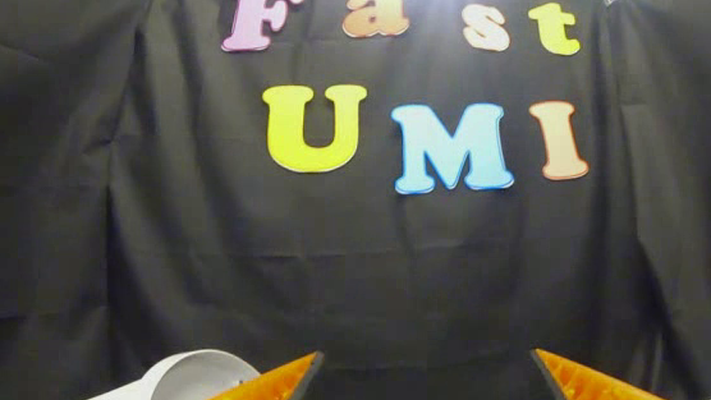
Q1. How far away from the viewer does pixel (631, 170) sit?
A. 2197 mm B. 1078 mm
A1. B.

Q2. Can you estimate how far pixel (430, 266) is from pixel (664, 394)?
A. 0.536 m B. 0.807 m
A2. B.

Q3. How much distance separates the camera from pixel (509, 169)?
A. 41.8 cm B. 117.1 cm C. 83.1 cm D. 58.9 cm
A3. B.

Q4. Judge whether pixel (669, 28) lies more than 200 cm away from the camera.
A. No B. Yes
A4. A.

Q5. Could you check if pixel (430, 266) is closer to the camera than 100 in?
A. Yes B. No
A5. A.

